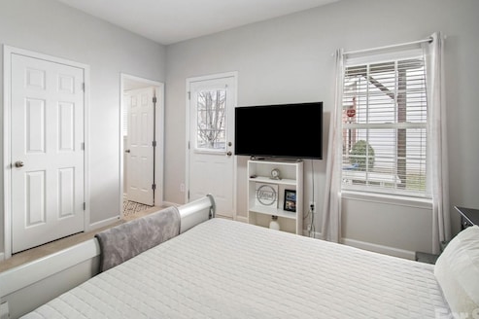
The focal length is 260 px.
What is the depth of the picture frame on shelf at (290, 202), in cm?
314.4
